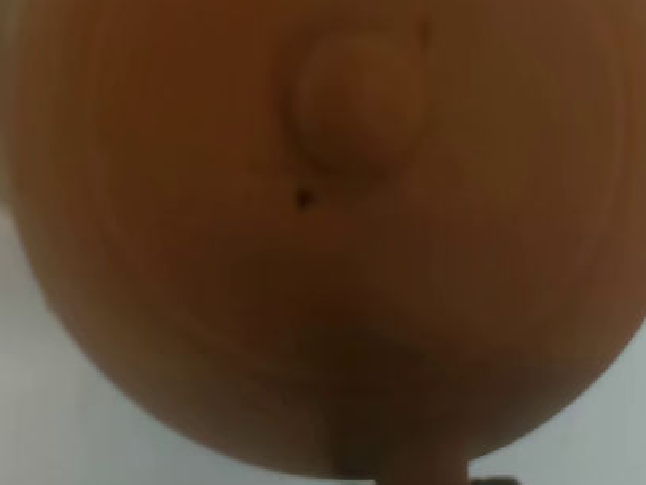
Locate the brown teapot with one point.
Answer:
(366, 168)

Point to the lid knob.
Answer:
(359, 94)

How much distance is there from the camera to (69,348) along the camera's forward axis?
233mm

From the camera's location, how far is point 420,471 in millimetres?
103

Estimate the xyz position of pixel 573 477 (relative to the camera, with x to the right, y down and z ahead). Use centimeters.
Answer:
(11.1, 10.5, 42.0)

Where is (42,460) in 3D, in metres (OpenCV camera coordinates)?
(-0.069, 0.054, 0.240)

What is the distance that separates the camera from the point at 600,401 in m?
0.41

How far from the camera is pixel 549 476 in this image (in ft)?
1.33

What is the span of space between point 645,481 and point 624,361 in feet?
0.32

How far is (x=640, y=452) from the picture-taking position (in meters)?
0.46

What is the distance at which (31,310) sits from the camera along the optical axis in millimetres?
223

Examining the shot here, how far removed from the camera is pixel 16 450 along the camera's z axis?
0.771ft

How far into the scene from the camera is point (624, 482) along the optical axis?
1.494ft
